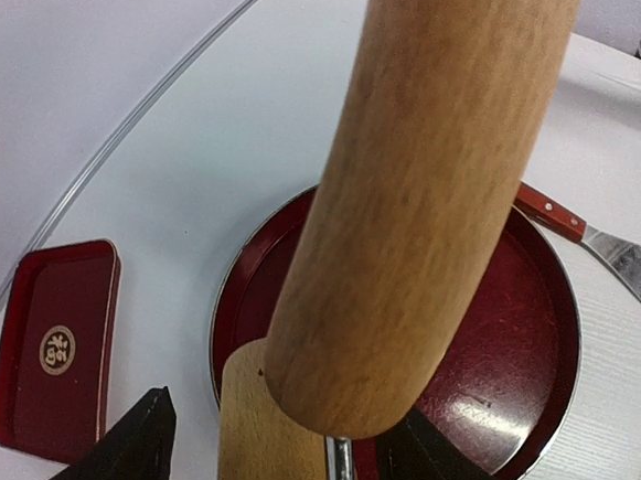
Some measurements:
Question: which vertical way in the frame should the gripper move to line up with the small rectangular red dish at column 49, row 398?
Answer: Down.

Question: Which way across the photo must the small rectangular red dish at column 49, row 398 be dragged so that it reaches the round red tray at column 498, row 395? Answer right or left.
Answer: Right.

